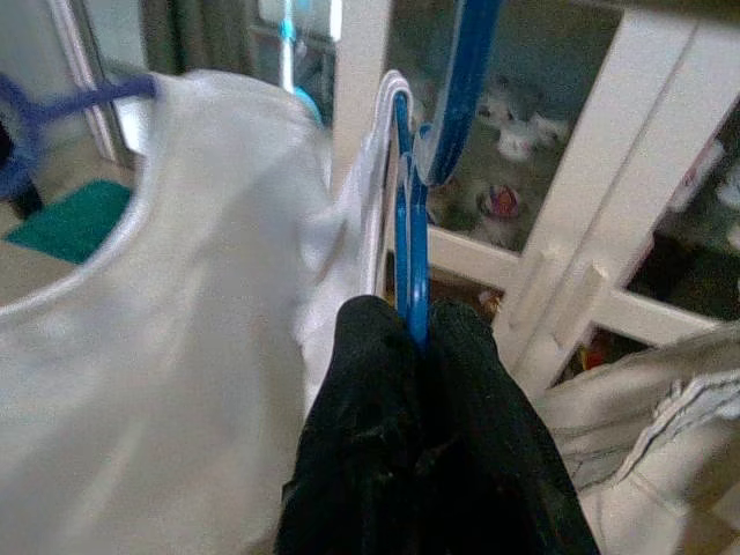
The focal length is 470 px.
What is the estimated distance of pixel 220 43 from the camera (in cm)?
90.3

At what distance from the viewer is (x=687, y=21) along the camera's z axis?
0.407m

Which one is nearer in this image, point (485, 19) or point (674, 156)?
point (485, 19)

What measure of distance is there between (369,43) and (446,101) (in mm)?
545

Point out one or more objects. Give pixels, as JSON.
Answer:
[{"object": "blue hanger", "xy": [407, 231]}]

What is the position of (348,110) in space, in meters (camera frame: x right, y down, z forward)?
(-0.023, -0.221, 0.622)

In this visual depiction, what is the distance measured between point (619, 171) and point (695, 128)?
0.078m

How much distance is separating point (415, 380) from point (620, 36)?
491mm

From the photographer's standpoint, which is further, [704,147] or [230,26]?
[230,26]

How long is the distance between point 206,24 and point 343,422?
0.997m

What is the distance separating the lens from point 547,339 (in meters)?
0.674

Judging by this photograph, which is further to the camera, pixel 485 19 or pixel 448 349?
pixel 448 349

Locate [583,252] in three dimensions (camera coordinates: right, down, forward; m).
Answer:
(0.271, -0.028, 0.572)

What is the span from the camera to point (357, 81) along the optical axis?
0.587m

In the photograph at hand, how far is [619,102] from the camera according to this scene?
0.463 metres

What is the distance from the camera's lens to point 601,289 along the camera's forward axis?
1.905ft

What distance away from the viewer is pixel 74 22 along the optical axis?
138.0 cm

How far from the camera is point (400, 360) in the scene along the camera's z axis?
7.2 centimetres
